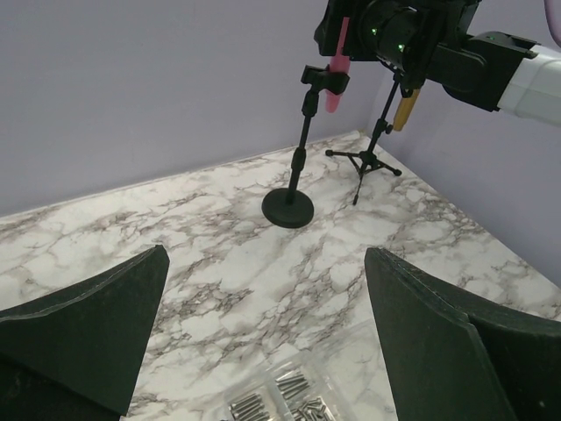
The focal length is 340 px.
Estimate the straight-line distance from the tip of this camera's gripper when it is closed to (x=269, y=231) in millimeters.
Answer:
525

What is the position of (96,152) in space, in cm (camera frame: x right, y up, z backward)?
(-34.4, 11.6, -63.0)

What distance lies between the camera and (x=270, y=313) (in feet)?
1.799

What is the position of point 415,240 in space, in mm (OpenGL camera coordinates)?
(280, -55, -720)

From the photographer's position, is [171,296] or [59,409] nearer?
[59,409]

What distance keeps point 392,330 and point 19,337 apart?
0.103 meters

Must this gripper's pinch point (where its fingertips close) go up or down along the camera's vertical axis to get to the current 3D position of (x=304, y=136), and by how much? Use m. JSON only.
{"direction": "up", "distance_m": 0.156}

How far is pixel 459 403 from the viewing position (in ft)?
0.249

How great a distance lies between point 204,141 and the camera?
0.749m

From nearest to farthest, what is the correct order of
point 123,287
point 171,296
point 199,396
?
point 123,287 → point 199,396 → point 171,296

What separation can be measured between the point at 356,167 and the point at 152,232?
1.653ft

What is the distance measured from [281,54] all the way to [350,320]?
1.766ft

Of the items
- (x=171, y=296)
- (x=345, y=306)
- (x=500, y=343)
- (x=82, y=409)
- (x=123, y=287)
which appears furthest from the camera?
(x=345, y=306)

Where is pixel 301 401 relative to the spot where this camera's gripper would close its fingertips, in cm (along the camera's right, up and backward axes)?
(3.2, -23.2, -31.0)

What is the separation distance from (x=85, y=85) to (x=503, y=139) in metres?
0.815

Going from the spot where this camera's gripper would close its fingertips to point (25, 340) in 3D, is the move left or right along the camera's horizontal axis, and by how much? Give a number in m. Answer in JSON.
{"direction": "left", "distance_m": 0.044}

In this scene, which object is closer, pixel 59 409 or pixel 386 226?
pixel 59 409

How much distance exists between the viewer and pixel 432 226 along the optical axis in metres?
0.762

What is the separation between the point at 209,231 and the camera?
650mm

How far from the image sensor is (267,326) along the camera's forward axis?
1.744 feet

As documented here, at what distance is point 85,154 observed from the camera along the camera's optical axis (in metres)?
0.620

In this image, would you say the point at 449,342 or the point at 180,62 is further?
the point at 180,62

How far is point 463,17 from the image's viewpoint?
326 mm

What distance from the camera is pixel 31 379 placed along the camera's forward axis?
0.068 metres

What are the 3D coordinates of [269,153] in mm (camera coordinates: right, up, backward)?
(-34, 155, -867)

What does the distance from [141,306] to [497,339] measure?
0.356ft

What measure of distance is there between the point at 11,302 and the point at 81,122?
0.302m
